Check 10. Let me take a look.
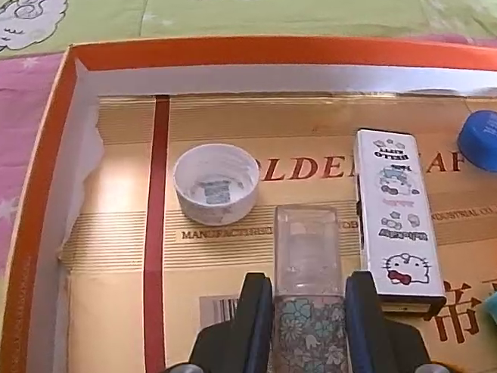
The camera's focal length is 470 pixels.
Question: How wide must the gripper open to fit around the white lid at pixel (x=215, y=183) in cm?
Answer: 3.0

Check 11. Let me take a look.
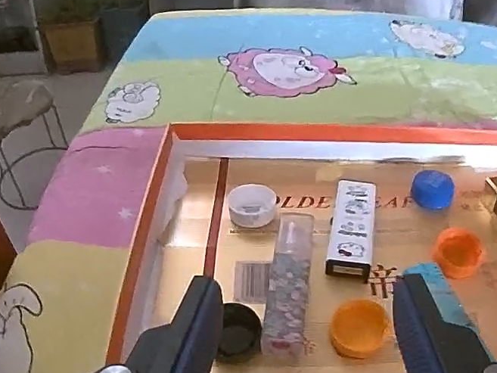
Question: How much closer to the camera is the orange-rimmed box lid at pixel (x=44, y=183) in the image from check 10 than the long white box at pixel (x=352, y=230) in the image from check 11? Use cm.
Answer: 12.9

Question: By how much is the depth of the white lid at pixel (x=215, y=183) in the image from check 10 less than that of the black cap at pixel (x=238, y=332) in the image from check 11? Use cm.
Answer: 5.4

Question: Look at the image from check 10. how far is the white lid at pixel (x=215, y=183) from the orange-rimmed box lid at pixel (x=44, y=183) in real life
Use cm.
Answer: 6.0

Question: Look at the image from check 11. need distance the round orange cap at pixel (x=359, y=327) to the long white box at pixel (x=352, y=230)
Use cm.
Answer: 6.1

